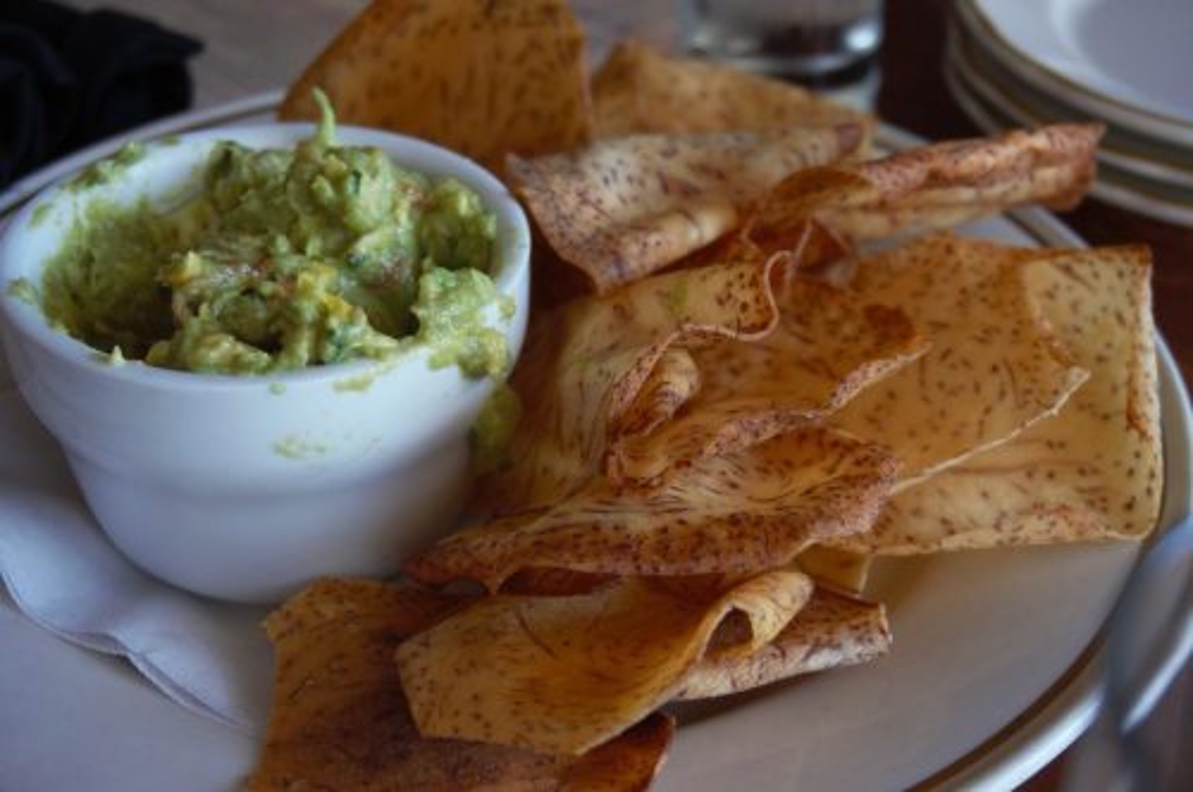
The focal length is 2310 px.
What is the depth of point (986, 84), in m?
0.540
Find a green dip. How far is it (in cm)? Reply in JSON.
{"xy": [285, 268], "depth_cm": 40.1}
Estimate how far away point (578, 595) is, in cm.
40.0
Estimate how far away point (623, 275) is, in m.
0.437
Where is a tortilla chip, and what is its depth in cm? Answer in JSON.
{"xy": [688, 518], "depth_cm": 38.4}
